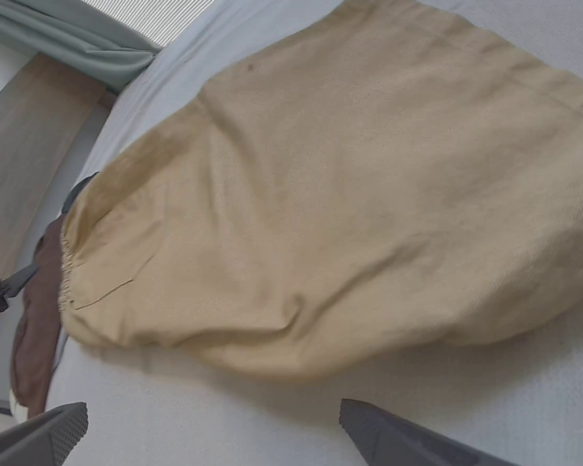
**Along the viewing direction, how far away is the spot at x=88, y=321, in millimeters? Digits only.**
185

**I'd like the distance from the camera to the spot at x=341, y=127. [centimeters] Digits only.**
16.0

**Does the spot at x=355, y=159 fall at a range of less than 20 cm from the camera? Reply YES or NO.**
YES

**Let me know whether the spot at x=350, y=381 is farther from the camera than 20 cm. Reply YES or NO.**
NO

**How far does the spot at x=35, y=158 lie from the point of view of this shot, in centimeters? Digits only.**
72.6

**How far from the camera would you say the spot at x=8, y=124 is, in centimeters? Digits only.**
64.8

